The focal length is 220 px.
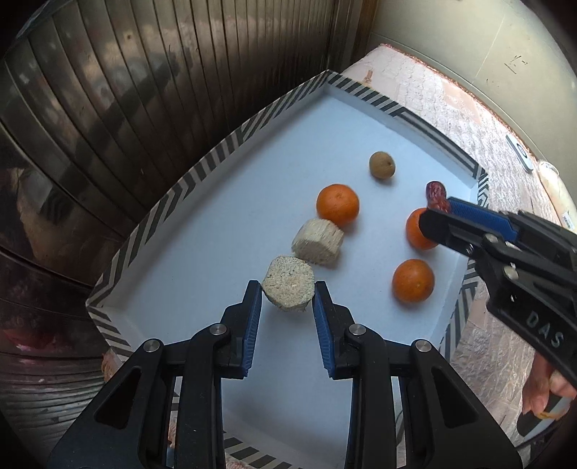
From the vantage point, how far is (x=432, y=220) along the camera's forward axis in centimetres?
10.3

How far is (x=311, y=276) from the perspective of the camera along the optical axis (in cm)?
11.8

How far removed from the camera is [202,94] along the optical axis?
0.218m

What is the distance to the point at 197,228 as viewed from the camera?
0.536 feet

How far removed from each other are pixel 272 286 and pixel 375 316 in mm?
85

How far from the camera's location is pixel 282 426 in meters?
0.113

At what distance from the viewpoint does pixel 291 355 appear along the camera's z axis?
0.439 feet

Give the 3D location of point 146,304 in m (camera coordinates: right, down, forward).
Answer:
(-0.105, 0.052, 0.139)

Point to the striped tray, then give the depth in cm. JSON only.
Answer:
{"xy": [202, 169], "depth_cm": 15.0}

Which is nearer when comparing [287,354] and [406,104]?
[287,354]

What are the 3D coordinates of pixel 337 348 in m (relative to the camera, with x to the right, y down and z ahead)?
(0.019, 0.041, 0.072)

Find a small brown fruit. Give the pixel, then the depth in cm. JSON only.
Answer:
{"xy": [382, 164], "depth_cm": 17.1}

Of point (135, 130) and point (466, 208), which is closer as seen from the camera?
point (466, 208)

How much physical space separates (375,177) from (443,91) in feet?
1.173

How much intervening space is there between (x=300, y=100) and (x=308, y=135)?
4.4 centimetres

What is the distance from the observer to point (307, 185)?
0.596ft

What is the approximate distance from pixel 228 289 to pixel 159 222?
0.069 metres

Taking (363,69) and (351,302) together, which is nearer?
(351,302)

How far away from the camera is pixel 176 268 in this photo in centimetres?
15.1
